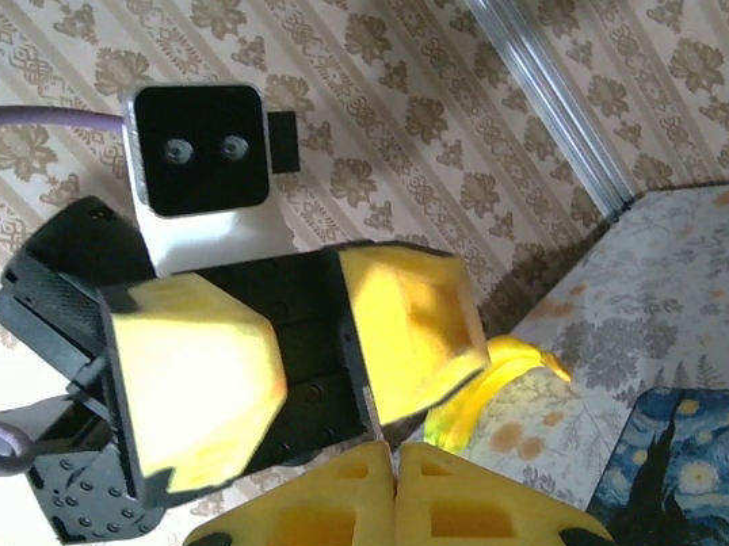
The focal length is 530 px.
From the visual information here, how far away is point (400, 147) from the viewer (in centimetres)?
74.8

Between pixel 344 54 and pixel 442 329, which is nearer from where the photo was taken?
pixel 442 329

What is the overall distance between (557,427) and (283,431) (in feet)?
1.387

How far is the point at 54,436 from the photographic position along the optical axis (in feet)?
0.905

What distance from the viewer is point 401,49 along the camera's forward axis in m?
0.739

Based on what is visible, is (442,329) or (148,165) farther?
(148,165)

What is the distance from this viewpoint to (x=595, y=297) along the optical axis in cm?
65.1

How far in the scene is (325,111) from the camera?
2.343ft

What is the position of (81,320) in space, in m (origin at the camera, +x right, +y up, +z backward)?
(-0.119, -0.020, -0.228)

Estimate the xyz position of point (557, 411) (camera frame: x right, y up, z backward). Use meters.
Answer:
(0.200, -0.143, -0.538)

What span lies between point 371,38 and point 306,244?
29.8 centimetres

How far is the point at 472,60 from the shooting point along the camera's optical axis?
2.525ft

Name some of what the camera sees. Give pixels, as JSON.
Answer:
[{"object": "key", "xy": [367, 400]}]

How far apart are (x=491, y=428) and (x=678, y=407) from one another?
0.864 feet

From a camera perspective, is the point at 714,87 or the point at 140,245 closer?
the point at 140,245

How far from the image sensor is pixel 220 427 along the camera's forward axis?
0.105 meters

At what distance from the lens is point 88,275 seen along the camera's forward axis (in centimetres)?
22.8

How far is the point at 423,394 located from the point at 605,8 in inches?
26.47
